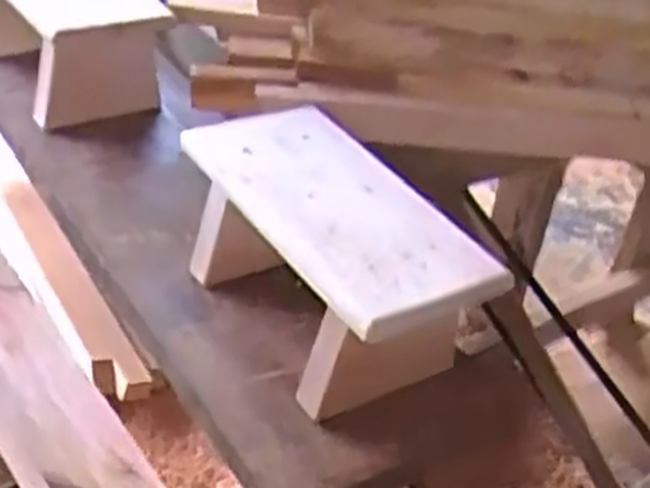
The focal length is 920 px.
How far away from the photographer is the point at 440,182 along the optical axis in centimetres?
122.4

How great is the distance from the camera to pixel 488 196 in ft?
5.037

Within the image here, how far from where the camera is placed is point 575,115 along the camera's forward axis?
1123 mm

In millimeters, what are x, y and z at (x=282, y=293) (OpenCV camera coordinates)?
(-47, 55, 1025)

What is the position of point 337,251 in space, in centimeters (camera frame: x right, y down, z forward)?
(1.1, 0.7, 81.4)

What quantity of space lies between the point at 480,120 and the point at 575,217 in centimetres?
130.7

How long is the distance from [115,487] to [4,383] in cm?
10.2

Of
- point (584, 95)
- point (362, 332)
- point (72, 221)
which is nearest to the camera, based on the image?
point (362, 332)

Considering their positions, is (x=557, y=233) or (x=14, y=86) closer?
(x=14, y=86)

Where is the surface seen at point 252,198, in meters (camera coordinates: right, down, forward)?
(-0.073, -0.046, 0.932)

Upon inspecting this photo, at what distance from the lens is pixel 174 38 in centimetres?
123.3

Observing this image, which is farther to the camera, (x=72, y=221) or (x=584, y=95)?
(x=584, y=95)

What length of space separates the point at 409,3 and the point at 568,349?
0.947 m

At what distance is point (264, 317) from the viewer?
1.001 meters

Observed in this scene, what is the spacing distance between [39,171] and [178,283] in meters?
0.213

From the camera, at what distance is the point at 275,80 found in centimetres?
108.3

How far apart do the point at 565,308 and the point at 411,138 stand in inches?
32.97

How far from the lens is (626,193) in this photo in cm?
240.3

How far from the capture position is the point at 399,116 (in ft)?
3.631

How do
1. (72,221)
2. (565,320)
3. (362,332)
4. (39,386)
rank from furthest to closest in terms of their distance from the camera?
(565,320) > (72,221) > (362,332) > (39,386)

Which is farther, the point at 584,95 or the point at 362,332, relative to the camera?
the point at 584,95

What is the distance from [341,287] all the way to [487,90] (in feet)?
1.293

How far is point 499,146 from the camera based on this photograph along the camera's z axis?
1.154 metres
